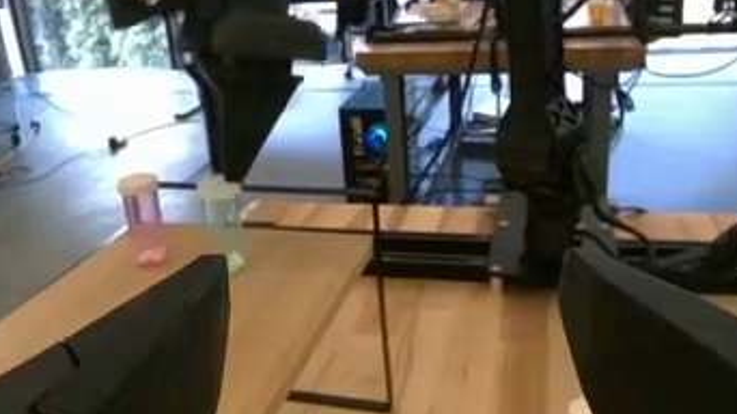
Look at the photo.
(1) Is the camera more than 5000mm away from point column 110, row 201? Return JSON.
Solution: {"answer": false}
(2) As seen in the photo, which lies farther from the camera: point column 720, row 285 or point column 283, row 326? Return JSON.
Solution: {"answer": "point column 720, row 285"}
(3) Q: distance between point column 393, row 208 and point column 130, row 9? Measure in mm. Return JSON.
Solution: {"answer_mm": 574}
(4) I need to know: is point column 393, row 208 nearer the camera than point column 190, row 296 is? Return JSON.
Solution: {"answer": false}
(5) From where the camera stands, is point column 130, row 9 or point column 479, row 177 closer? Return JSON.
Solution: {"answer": "point column 130, row 9"}
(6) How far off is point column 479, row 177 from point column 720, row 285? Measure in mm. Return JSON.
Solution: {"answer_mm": 2274}
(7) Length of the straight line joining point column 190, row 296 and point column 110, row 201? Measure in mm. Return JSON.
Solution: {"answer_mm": 3421}
